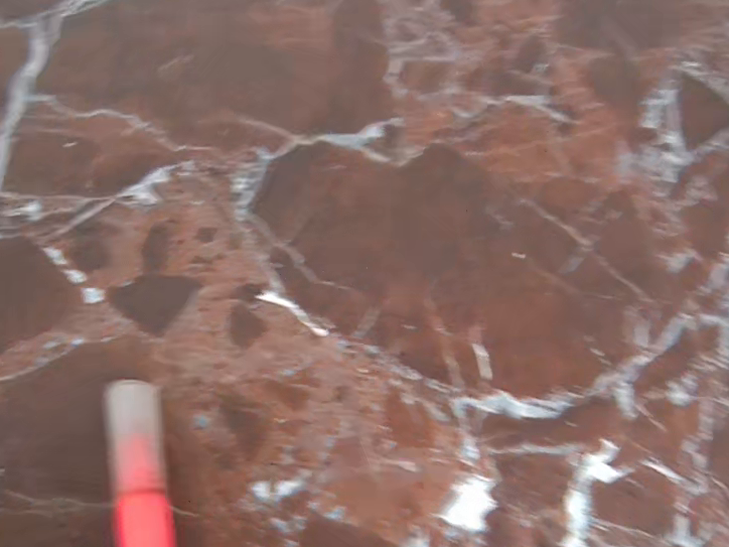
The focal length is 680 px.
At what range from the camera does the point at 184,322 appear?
0.244m

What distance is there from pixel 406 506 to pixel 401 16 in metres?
0.214

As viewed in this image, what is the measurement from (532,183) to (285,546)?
0.576 ft

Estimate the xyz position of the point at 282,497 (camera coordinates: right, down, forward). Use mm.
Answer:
(-27, 69, 217)

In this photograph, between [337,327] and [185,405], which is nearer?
[185,405]

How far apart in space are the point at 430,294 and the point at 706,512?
126 millimetres

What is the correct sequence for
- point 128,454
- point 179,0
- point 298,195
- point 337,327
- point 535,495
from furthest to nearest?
point 179,0
point 298,195
point 337,327
point 535,495
point 128,454

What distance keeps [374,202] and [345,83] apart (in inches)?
2.30

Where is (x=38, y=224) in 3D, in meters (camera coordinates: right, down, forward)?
(-0.117, -0.015, 0.256)

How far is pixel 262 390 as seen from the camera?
23.5cm

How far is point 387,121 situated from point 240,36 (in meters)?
0.073

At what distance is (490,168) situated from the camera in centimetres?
29.8

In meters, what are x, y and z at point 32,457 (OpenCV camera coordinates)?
(-0.105, 0.055, 0.214)

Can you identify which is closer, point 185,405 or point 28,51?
point 185,405

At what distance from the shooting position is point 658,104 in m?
0.332

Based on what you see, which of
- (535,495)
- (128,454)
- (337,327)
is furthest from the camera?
(337,327)

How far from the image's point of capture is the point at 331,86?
0.308 m

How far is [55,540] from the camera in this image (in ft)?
0.663

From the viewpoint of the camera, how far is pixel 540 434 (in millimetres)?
240

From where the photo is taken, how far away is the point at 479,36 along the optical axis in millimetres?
335

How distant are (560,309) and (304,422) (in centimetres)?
11.1

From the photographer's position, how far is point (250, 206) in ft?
0.894
